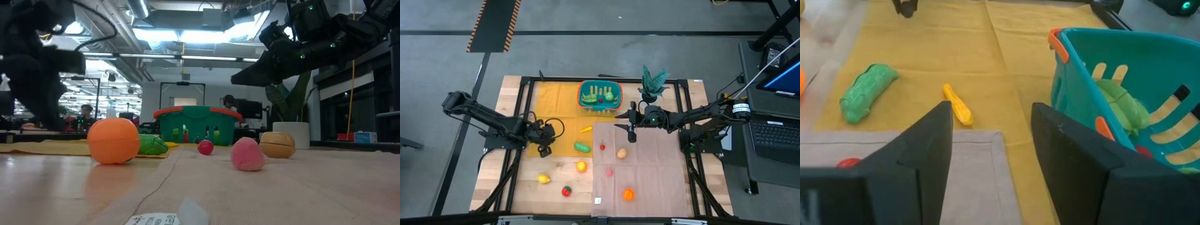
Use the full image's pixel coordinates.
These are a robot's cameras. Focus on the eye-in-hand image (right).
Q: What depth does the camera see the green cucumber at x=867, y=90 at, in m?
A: approximately 0.284 m
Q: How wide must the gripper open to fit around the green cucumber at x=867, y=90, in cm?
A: approximately 3.0 cm
